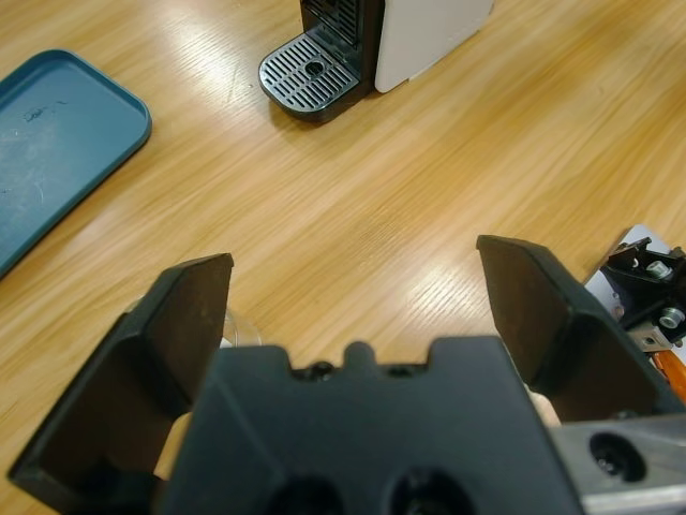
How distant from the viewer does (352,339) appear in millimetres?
268

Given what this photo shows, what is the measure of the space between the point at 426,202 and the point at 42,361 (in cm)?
35.2

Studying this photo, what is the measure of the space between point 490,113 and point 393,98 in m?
0.105

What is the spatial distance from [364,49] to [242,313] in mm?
253

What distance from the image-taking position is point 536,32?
0.378m

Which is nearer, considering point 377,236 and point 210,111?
point 377,236

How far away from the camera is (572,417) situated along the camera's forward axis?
81mm

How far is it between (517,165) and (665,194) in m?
0.163

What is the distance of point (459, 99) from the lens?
1.124ft

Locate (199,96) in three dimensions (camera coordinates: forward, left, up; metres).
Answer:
(0.322, 0.153, 0.185)

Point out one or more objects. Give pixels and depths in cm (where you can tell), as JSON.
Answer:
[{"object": "grate", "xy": [311, 75], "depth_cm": 30.7}, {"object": "glass", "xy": [239, 327]}]

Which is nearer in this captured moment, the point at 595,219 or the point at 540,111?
the point at 595,219

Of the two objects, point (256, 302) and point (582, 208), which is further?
point (582, 208)

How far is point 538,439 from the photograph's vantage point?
0.045 meters

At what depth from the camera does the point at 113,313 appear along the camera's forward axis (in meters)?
0.260

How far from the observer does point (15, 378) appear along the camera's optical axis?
24.2 cm

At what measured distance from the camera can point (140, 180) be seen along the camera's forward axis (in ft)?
0.961

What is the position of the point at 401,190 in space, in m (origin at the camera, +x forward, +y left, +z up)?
(0.308, -0.050, 0.085)
